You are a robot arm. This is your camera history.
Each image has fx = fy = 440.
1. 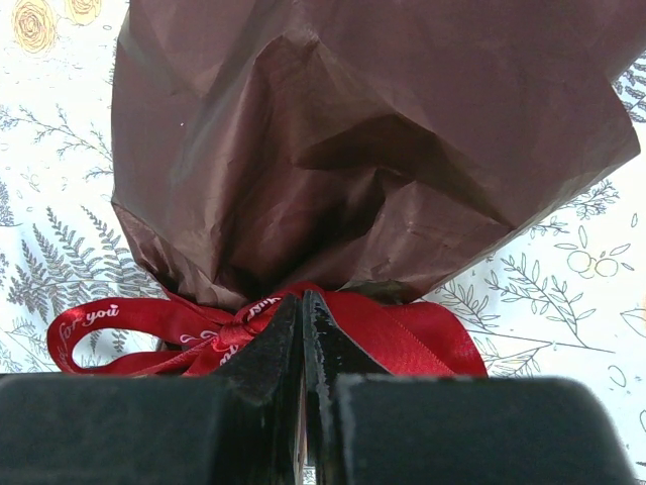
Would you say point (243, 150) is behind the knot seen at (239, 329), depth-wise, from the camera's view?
no
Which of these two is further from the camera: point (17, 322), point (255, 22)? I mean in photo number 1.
point (17, 322)
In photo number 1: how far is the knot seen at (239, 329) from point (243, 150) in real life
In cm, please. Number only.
7.7
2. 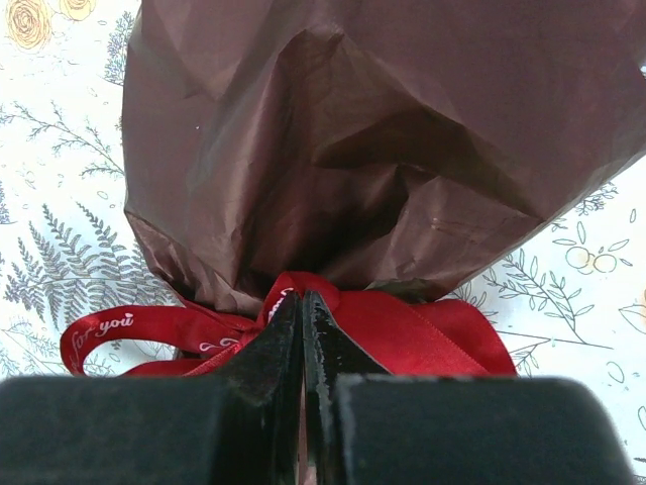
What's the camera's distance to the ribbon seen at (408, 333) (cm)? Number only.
16.7
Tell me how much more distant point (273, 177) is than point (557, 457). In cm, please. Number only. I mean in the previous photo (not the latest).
12.7
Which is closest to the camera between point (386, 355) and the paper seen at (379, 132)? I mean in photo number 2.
paper seen at (379, 132)
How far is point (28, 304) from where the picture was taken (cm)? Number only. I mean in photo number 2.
29.9
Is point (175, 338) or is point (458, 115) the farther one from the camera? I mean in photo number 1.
point (175, 338)
